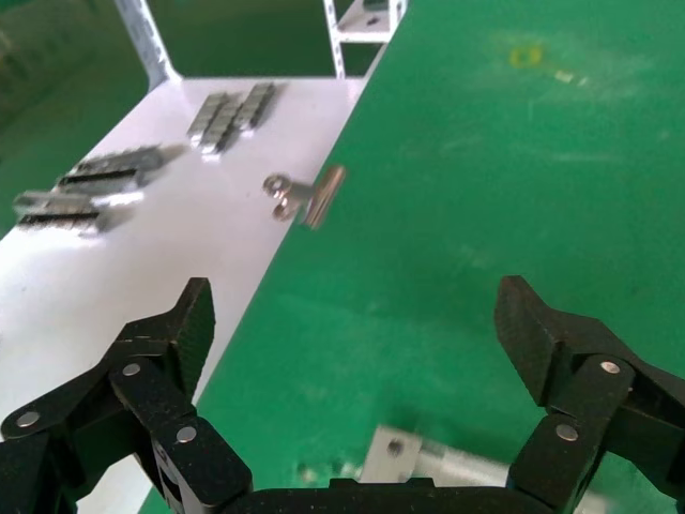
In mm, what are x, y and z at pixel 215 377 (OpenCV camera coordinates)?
(-85, 81, 308)

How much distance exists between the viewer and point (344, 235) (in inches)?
14.64

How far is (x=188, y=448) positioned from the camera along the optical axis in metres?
0.084

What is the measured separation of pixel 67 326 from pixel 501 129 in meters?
0.506

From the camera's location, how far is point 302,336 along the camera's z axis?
1.043ft

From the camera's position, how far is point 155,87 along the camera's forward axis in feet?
2.694

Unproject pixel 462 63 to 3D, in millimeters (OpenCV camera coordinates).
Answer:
(129, -208, 508)

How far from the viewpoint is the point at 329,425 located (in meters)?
0.277

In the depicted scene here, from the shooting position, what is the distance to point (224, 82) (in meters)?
0.789

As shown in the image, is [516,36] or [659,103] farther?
[516,36]

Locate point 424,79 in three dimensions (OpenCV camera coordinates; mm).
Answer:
(86, -187, 498)

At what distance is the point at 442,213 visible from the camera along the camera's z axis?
373 mm

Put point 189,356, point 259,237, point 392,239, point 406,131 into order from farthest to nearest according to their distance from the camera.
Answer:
point 259,237 > point 406,131 > point 392,239 > point 189,356

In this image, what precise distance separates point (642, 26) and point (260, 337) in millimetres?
511

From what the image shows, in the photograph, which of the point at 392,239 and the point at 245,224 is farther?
the point at 245,224

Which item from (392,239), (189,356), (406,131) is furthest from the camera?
(406,131)

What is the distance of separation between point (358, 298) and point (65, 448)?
0.818 ft

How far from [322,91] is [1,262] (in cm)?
52.0

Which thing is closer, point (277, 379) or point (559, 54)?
point (277, 379)

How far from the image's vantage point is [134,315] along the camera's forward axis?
504mm

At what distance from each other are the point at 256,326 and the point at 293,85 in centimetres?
53.0

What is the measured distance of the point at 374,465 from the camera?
0.782 ft

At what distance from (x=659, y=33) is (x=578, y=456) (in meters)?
0.559
